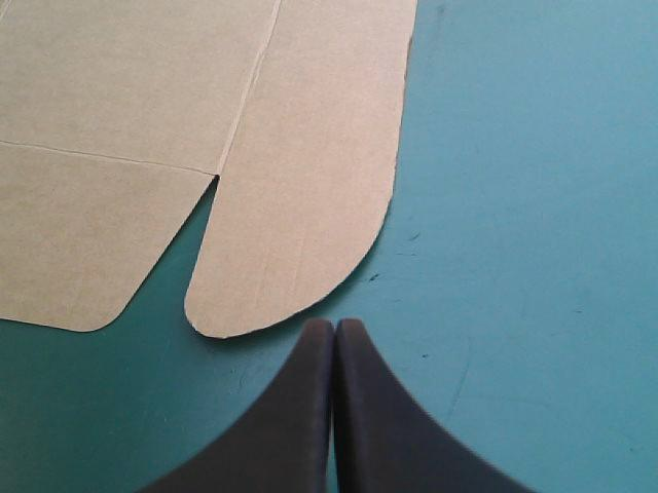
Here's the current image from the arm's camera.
Could you tell me how far apart point <399, 69> and point <424, 180> really are?
A. 1.7 in B. 0.9 in C. 0.5 in D. 3.3 in
D
Could you tell me how far apart point <297, 103> and point <266, 383> really are?
A. 10.6 in B. 3.9 in C. 6.4 in
C
Could you tell me how far apart point <501, 343> and point <467, 466> really are?
A. 11.1 in B. 3.3 in C. 4.9 in D. 7.4 in
D
If I'm looking through this camera, how far away is point <424, 180>?
A. 15.9 in B. 11.1 in
B
So how far away from us is point <111, 313> in this picture?
A. 9.7 in B. 20.3 in
A
What depth would a depth sensor at the camera report for point <399, 69>?
A. 12.6 in B. 7.6 in
A
From this vantage point, how far off is point <297, 103>?
A. 19.0 in B. 12.0 in C. 30.2 in D. 47.8 in
B
